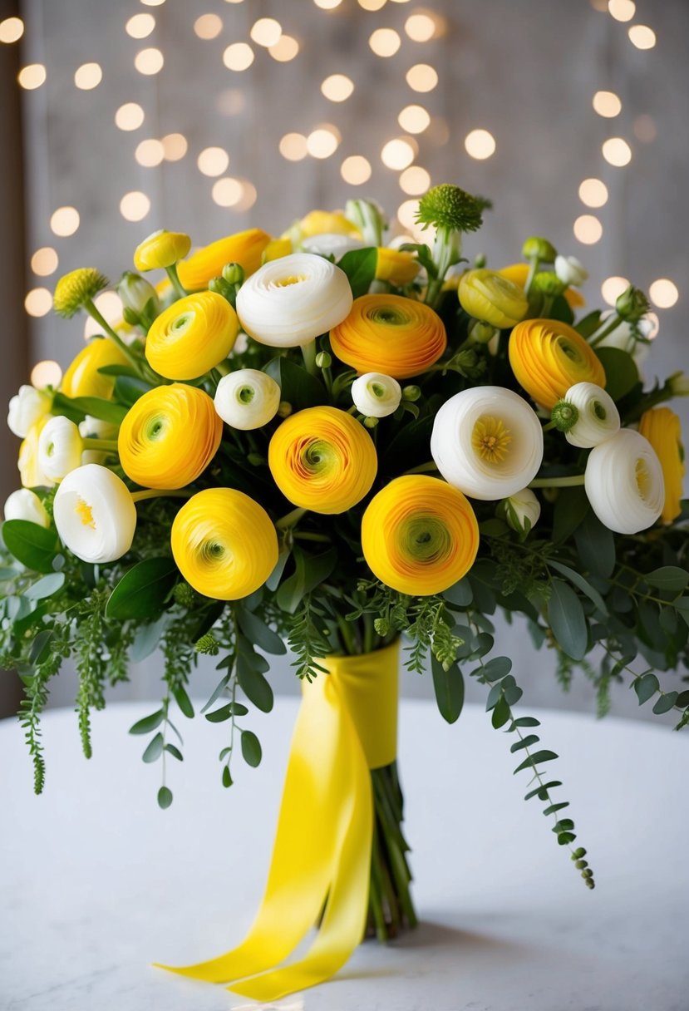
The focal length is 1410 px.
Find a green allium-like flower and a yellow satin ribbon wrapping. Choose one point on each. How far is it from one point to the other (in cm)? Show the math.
Green allium-like flower: at (450, 209), depth ≈ 80.7 cm
Yellow satin ribbon wrapping: at (319, 834), depth ≈ 88.0 cm
Gap across the image ≈ 38.3 cm
Depth gap = 88.0 − 80.7 = 7.3 cm
Distance = √(gap across the image² + depth gap²) = √(38.3² + 7.3²) = 39.0 cm
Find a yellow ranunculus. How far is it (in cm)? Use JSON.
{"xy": [420, 535], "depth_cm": 73.1}
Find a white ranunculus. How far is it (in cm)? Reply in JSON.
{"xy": [293, 300], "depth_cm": 74.6}
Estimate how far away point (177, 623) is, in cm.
83.5
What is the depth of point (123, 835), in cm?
100.4
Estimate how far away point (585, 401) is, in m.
0.758
